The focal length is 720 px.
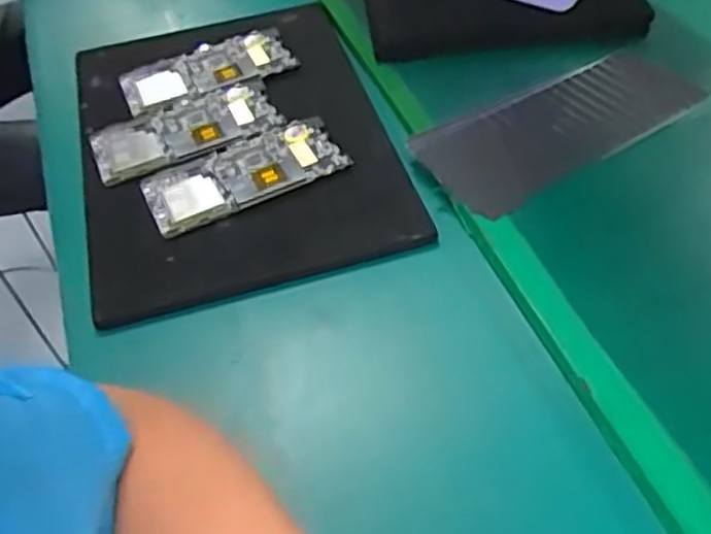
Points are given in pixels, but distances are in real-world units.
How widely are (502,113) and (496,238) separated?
0.132 m

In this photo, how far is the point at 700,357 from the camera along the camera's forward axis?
46.6 cm

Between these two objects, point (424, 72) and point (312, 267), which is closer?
point (312, 267)

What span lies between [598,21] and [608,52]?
1.44 inches

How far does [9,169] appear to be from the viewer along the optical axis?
84.8cm

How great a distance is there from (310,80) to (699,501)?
431 millimetres

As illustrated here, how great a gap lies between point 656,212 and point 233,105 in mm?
340

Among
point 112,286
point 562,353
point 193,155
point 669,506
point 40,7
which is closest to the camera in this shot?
point 669,506

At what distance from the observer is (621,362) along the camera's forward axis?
1.542 feet

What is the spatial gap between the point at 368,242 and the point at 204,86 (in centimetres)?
21.8

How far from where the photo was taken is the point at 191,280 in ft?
1.636

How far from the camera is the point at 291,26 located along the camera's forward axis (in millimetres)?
673

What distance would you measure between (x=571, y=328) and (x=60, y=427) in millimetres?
293

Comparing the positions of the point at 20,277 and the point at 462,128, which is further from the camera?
the point at 20,277

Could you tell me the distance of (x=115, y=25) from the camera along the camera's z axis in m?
0.780

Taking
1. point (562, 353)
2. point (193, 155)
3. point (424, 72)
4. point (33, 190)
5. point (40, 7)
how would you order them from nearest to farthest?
point (562, 353) < point (193, 155) < point (424, 72) < point (40, 7) < point (33, 190)

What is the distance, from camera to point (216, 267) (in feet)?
1.655

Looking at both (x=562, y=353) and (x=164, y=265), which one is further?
(x=164, y=265)

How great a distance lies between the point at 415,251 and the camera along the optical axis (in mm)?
522

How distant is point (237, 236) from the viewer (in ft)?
1.715

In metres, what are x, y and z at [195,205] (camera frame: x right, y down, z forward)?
(-0.118, -0.045, 0.529)

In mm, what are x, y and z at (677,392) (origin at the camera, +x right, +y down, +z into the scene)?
(208, 81, 464)

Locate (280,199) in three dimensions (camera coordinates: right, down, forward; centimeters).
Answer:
(-5.6, -5.1, 53.8)
